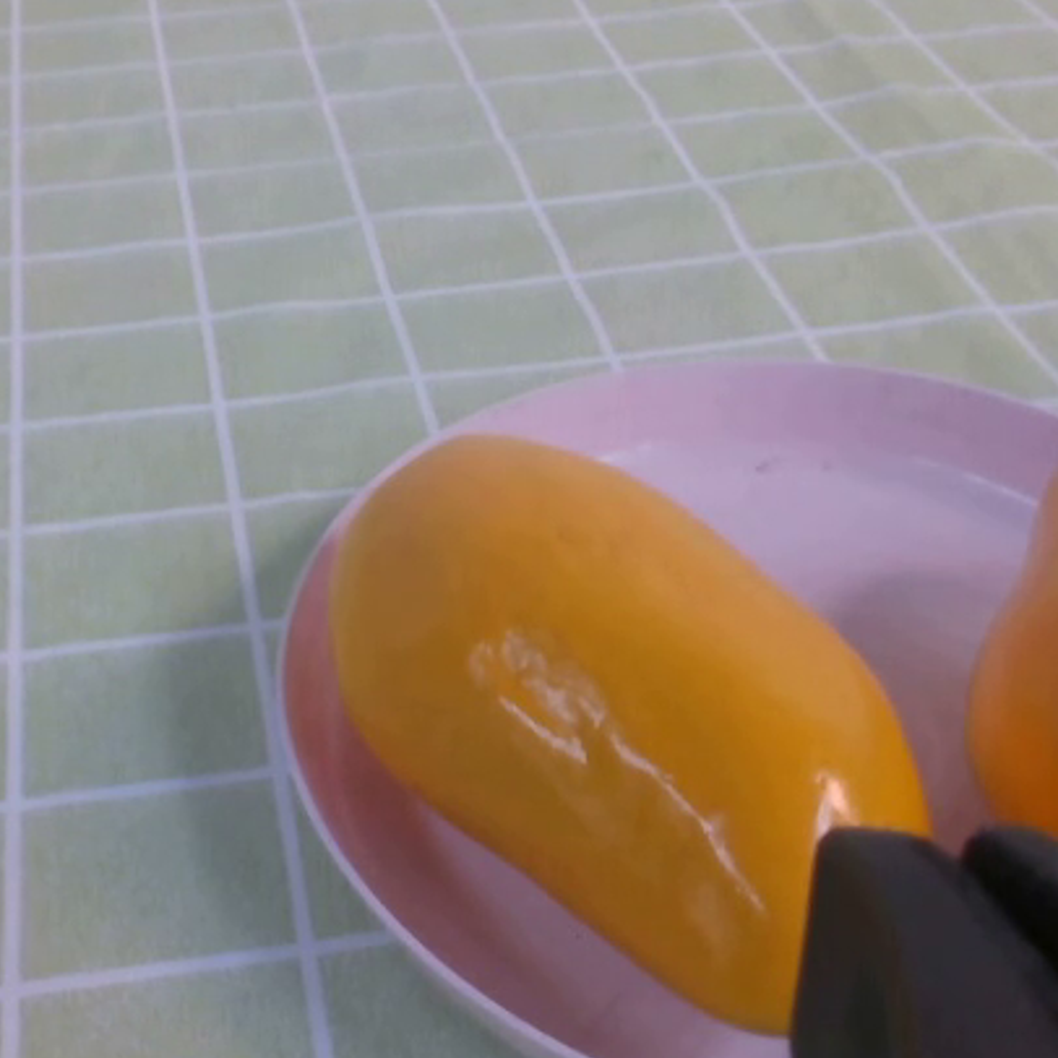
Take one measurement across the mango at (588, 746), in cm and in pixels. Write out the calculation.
Real size ≈ 6.2 cm
Edge pixels: (503, 859), (736, 552)
Size in the image = √((736 − 503)² + (859 − 552)²) = 385 px
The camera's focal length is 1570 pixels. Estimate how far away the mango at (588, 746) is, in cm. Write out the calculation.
Distance = focal length × real size / size in the image = 1570 × 6.2 / 385 = 25.3 cm
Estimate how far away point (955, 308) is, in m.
0.391
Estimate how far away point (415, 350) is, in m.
0.391
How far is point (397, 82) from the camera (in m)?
0.502
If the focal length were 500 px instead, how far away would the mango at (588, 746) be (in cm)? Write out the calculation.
Distance = focal length × real size / size in the image = 500 × 6.2 / 385 = 8.1 cm
